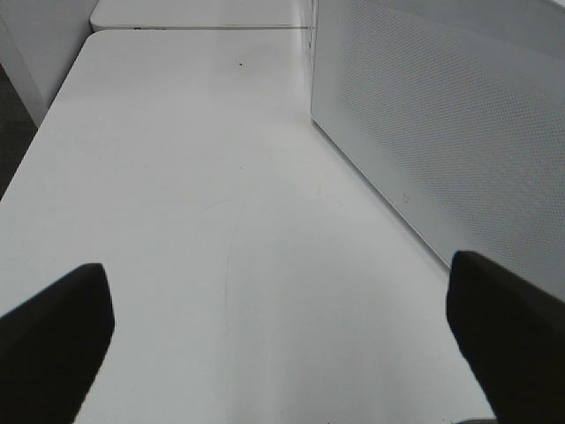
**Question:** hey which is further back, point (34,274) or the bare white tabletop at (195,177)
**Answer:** Looks like the bare white tabletop at (195,177).

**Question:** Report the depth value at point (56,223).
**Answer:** Roughly 45.3 cm.

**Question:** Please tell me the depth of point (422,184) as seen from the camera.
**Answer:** Roughly 39.0 cm.

